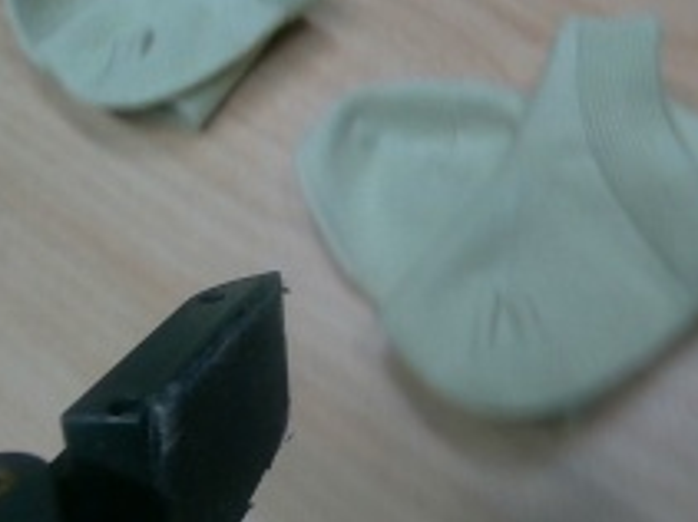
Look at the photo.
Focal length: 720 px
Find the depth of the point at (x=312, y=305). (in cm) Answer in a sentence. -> In this image, the depth of the point at (x=312, y=305) is roughly 16.7 centimetres.
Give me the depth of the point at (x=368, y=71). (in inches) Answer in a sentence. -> The distance from the camera to the point at (x=368, y=71) is 7.9 inches.
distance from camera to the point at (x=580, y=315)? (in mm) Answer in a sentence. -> The z-distance from the camera to the point at (x=580, y=315) is 150 millimetres.
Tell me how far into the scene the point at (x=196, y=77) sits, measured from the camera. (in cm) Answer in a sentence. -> From where the picture was taken, the point at (x=196, y=77) is about 19.2 centimetres away.
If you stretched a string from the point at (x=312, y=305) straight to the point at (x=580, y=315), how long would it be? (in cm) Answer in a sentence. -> In the real scene, the point at (x=312, y=305) and the point at (x=580, y=315) are separated by 6.0 centimetres, point to point.
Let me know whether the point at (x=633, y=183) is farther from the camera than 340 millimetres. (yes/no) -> No.
